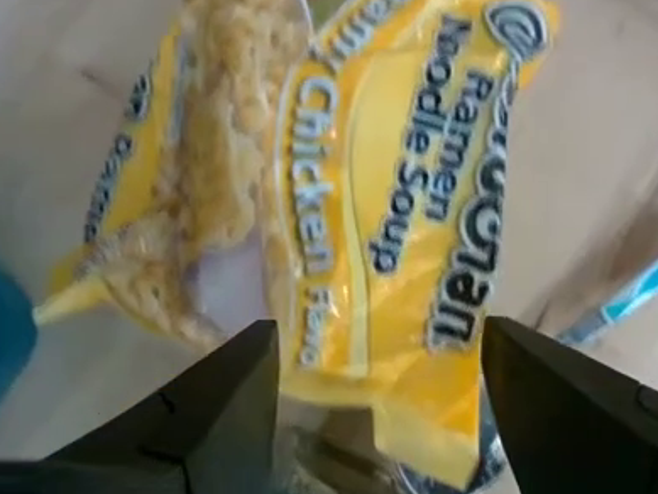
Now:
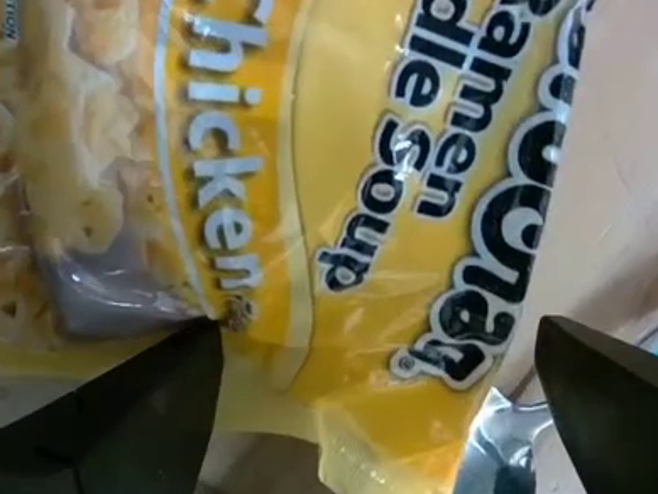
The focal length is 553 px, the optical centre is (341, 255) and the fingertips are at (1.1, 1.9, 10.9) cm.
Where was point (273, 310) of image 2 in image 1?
[341, 284]
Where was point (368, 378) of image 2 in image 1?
[407, 342]
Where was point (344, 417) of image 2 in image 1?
[390, 384]
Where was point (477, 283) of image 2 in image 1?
[466, 262]
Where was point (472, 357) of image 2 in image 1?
[468, 320]
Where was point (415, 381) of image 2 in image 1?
[437, 347]
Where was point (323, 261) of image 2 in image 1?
[371, 249]
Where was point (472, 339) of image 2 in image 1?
[466, 302]
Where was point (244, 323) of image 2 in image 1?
[324, 295]
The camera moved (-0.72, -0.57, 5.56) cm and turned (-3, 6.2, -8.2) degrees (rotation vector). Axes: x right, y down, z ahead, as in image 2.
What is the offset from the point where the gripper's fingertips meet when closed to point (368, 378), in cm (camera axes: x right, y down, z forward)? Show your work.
Match in image 1: (407, 342)
Lens distortion: small
Corrected for the turn = (407, 342) rotated by (3, -6.2, 8.2) degrees = (336, 316)
Disparity in y = 316 - 378 = -62 px
Pixels from centre = 316 - 255 = 61 px
Depth = (focal length · move down - pixels from centre · move ahead) / disparity = (553 · (-0.57) - 61 · 5.56) / (-62) = (-315.21 - 339.16) / (-62) = -654.37 / (-62) = 10.6 cm
Right of the camera = (x - centre x) · depth / focal length = (368 - 341) · 10.6 / 553 = 0.5 cm
Down from the camera = (y - centre y) · depth / focal length = (378 - 255) · 10.6 / 553 = 2.4 cm
From the fingertips = (right, down, depth) - fingertips = (0.5, 2.4, 10.6) - (1.1, 1.9, 10.9) = (-0.6, 0.5, -0.3) cm
Between the fingers? yes
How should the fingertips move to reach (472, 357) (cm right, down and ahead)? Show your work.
Match in image 1: (468, 320)
Lens distortion: small
Corrected for the turn = (468, 320) rotated by (3, -6.2, 8.2) degrees = (398, 303)
Disparity in x = 398 - 472 = -74 px
Pixels from centre = 398 - 341 = 57 px
Depth = (focal length · move right - pixels from centre · move ahead) / disparity = (553 · (-0.72) - 57 · 5.56) / (-74) = (-398.16 - 316.92) / (-74) = -715.08 / (-74) = 9.7 cm
Right of the camera = (x - centre x) · depth / focal length = (472 - 341) · 9.7 / 553 = 2.3 cm
Down from the camera = (y - centre y) · depth / focal length = (357 - 255) · 9.7 / 553 = 1.8 cm
From the fingertips = (right, down, depth) - fingertips = (2.3, 1.8, 9.7) - (1.1, 1.9, 10.9) = (1.2, -0.1, -1.2) cm
Between the fingers? yes
